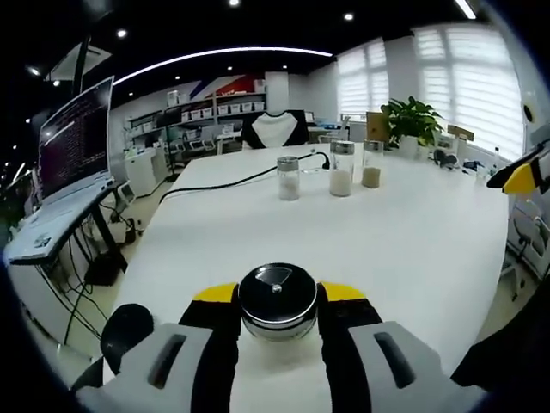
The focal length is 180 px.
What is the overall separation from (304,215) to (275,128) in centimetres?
103.4

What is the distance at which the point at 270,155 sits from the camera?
892mm

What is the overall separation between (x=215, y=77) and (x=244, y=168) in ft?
16.643

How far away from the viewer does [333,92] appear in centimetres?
380.1

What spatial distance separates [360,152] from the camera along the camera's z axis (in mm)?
914

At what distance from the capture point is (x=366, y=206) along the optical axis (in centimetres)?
35.5

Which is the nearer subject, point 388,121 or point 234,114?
point 388,121

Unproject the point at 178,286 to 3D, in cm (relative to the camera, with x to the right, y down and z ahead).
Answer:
(-13.1, 10.5, 18.6)

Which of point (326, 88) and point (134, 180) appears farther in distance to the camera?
point (326, 88)

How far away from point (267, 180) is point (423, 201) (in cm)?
44.3

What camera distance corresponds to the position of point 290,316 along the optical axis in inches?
3.04

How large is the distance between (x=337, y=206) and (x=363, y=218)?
0.216 ft

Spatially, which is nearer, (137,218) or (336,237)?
(336,237)

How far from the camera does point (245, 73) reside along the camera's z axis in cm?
413.0

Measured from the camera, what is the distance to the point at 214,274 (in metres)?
0.210

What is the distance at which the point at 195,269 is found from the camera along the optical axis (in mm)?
217

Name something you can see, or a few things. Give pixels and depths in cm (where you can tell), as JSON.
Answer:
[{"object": "monitor", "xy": [73, 138]}, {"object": "seasoning bottle", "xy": [277, 299], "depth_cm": 8.6}, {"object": "white desk", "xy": [412, 249], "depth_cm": 21.8}]

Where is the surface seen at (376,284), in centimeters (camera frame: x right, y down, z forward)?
(11.4, 9.5, 17.9)
